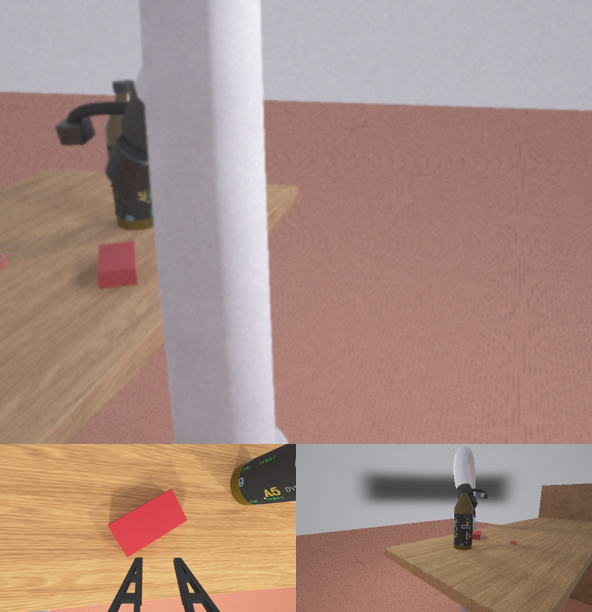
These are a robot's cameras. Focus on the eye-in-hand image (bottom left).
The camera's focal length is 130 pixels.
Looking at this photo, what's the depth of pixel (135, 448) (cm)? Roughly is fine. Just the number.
17
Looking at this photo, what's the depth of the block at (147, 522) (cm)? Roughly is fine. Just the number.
15
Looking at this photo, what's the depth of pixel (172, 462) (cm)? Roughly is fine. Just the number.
18
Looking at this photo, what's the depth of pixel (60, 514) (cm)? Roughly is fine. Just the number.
15
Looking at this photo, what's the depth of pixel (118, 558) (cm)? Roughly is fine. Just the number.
17
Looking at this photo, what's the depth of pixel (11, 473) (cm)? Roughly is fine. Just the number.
14
